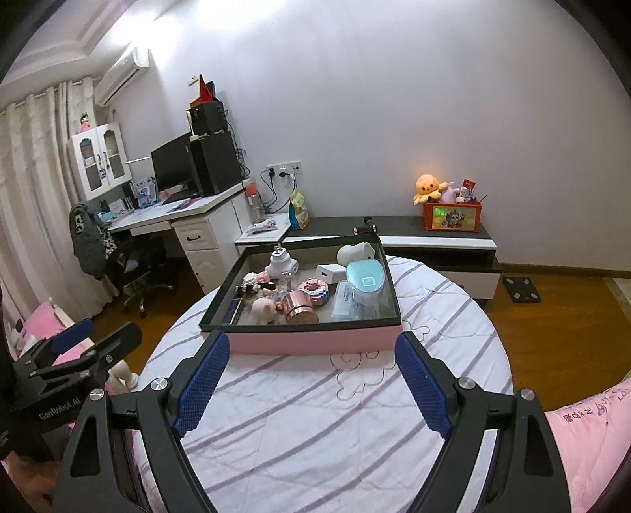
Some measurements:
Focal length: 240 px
Give me the depth of the spot at <173, 129>. A rough figure will do.
Answer:
150 cm
Measure the spot at <113, 177> to the spot at <472, 99>, straight line. A rough figure will do.
Answer:
296 cm
what is distance of the spot at <113, 177> to the camera
A rough figure will do.
Answer:
168 cm
